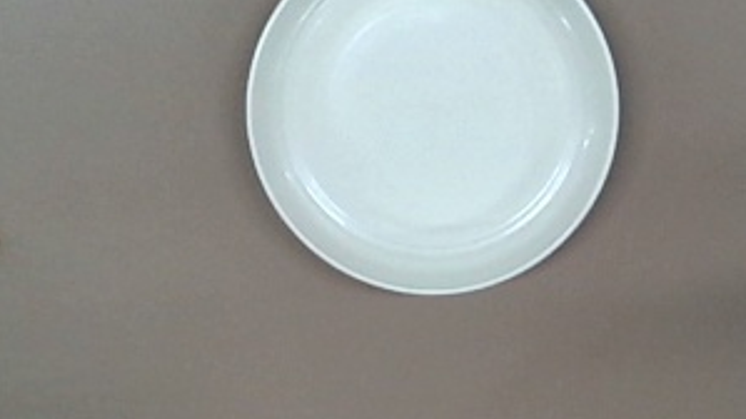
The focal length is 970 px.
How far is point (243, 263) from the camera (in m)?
0.561
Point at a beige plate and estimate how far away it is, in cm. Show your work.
Location: (430, 108)
Edge pixels: (245, 110), (620, 110)
Span in pixels = 620 - 245 = 375 px
True span ~ 20.0 cm
Distance = focal length * true span / span in pixels = 970 * 20.0 / 375 = 51.7 cm
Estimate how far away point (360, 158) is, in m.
0.539
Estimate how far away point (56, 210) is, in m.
0.553
